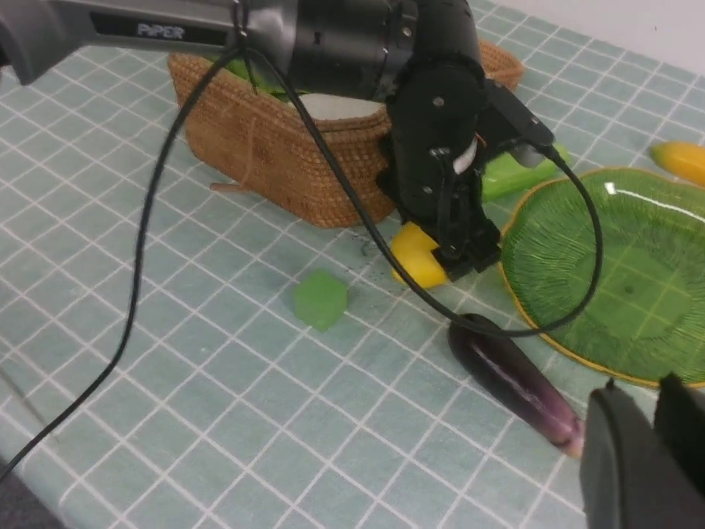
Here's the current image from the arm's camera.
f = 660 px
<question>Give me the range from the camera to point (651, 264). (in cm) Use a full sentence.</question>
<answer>The range from the camera to point (651, 264) is 62.8 centimeters.</answer>
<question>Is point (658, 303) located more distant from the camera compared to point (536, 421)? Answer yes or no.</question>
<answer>yes</answer>
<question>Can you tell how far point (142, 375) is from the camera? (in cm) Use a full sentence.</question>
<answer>The scene depth at point (142, 375) is 57.2 centimeters.</answer>
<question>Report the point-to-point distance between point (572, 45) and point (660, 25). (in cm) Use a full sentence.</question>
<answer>The actual distance between point (572, 45) and point (660, 25) is close to 10.8 centimeters.</answer>
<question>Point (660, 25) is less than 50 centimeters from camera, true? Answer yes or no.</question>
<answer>no</answer>
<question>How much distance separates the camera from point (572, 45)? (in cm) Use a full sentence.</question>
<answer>From the viewpoint of this photo, point (572, 45) is 87.9 centimeters away.</answer>
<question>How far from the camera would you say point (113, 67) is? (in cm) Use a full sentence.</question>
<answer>From where the picture was taken, point (113, 67) is about 87.8 centimeters away.</answer>
